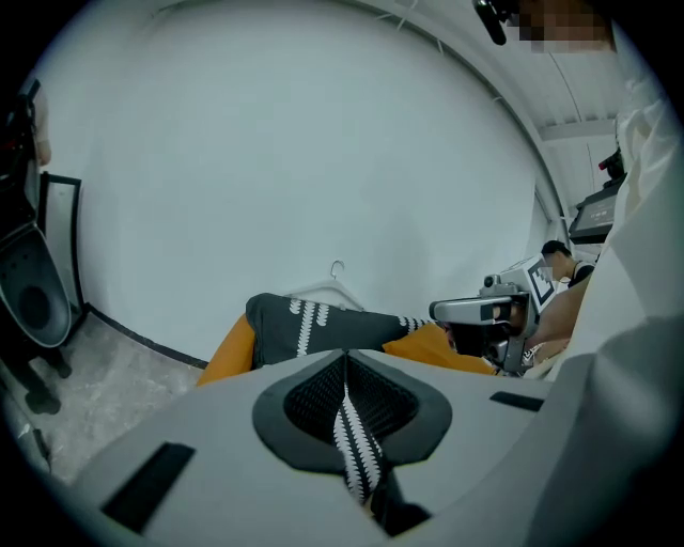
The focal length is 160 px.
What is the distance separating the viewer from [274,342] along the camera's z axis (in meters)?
0.66

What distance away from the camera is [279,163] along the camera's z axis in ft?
2.78

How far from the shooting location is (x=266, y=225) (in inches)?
33.58

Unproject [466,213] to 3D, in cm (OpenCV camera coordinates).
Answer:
(91.0, -44.5, 98.4)

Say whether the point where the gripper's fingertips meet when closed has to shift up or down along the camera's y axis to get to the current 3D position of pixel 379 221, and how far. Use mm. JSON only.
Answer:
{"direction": "up", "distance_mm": 361}

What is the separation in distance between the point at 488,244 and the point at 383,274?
0.97 meters

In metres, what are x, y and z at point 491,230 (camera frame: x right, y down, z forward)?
(1.217, -0.355, 1.032)

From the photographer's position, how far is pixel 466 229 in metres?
0.99

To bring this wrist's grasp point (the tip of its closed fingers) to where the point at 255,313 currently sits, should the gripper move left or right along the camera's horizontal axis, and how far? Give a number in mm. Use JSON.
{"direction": "left", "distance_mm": 398}

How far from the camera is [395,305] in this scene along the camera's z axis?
0.96 meters

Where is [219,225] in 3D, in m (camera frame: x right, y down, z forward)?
(-0.718, -0.275, 0.784)

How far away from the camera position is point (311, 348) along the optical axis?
687 millimetres

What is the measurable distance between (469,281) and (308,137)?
1491 millimetres

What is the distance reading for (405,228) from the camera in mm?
945

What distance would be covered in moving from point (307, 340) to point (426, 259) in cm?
86.2

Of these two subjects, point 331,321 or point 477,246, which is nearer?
point 331,321

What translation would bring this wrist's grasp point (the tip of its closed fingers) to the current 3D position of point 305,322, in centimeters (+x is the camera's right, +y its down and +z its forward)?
(-18.1, 17.0, 59.4)

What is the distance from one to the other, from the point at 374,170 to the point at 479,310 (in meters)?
1.01

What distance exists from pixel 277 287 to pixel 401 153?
1.17 m

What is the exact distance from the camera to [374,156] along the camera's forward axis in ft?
2.88

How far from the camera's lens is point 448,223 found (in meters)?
0.97

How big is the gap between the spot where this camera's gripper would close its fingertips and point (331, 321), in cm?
64.3

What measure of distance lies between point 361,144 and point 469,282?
1.22 m
